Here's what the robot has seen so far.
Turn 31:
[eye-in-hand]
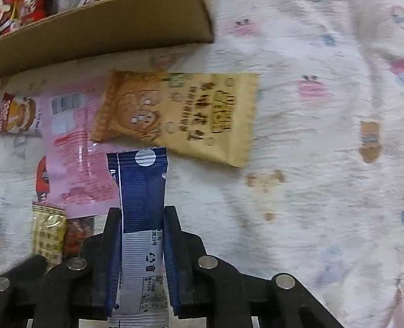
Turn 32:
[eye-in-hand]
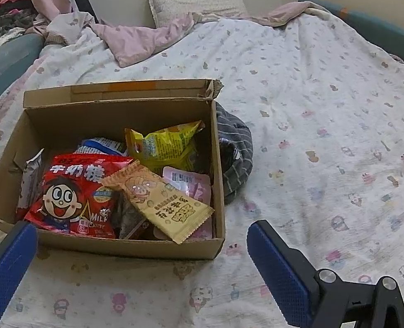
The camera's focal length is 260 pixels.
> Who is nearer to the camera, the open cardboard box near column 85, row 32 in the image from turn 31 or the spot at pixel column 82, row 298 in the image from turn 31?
the spot at pixel column 82, row 298 in the image from turn 31
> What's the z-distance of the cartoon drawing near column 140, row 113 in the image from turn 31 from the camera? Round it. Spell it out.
sixteen centimetres
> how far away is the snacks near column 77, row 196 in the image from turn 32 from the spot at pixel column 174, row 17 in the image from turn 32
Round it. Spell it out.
one hundred thirty-eight centimetres
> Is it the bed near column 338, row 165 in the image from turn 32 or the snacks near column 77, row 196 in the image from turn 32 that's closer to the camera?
the snacks
